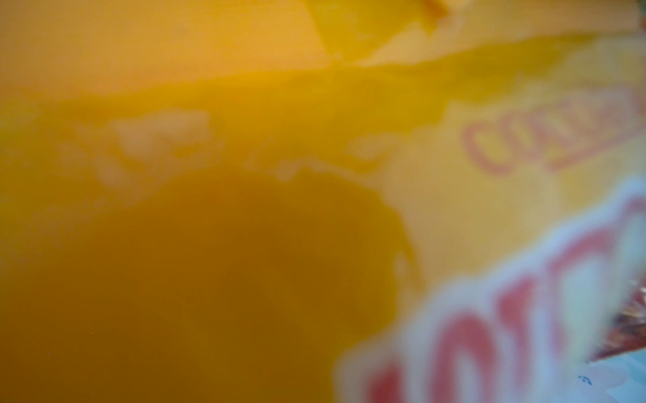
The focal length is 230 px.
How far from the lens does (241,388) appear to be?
0.127ft

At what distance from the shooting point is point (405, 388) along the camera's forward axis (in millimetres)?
43

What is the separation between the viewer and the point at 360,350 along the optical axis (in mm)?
40

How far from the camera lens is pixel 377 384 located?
4.4cm

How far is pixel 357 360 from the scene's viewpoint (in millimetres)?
42

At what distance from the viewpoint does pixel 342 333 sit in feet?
0.11
